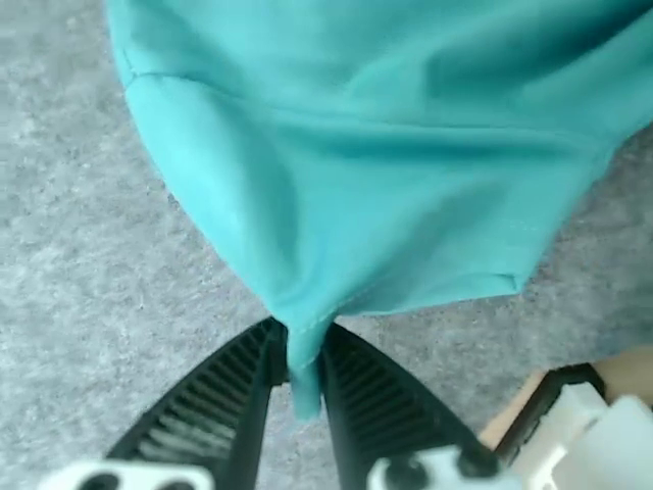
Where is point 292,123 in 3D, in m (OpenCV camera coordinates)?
(-0.009, -0.036, 0.132)

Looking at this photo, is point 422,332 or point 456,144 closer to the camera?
point 456,144

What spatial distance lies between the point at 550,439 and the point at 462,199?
109 mm

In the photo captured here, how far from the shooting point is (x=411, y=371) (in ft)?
0.580

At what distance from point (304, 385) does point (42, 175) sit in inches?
4.48

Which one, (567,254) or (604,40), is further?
(567,254)

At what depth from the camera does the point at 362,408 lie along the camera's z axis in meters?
0.096

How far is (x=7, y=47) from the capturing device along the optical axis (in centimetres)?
14.3

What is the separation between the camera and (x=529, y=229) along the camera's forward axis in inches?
5.43

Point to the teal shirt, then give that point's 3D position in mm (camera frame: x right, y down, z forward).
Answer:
(389, 152), at (18, -27, 131)

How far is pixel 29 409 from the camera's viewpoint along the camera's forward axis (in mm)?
193

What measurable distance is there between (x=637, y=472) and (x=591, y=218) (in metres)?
0.081

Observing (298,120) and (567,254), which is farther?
(567,254)

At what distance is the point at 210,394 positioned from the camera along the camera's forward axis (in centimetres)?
9.7

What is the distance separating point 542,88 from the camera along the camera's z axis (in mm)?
129

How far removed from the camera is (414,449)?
0.083m

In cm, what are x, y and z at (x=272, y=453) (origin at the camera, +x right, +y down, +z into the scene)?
(-2.2, 8.8, 19.6)

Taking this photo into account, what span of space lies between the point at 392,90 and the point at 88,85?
0.095m
